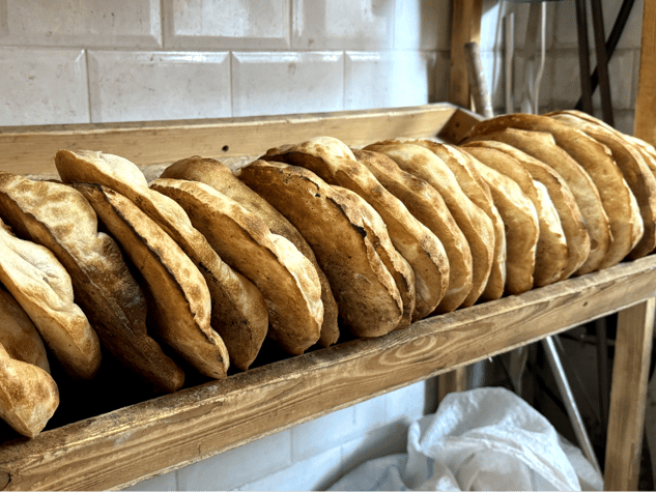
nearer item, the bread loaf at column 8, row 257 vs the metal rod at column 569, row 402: The bread loaf
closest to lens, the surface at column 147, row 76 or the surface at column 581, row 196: The surface at column 581, row 196
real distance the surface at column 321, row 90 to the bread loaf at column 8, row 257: 0.76 m
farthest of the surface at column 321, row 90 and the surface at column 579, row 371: The surface at column 579, row 371
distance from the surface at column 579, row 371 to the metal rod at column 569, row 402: 0.15 m
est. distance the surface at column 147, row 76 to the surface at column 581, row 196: 0.55 m
